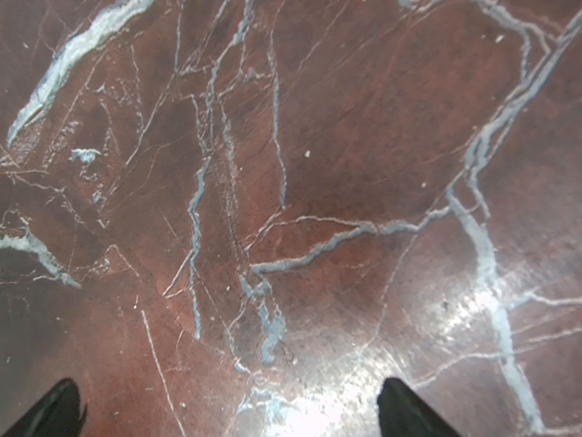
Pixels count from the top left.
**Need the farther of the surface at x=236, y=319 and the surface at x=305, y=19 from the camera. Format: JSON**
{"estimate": "surface at x=236, y=319"}

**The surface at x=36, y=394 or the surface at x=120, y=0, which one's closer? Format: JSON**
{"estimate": "surface at x=120, y=0"}

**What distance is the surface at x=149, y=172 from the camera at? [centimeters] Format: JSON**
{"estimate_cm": 13.9}

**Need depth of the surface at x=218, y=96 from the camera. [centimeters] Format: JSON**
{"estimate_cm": 13.1}

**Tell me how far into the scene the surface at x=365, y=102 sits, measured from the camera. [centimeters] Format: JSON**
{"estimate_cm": 12.7}

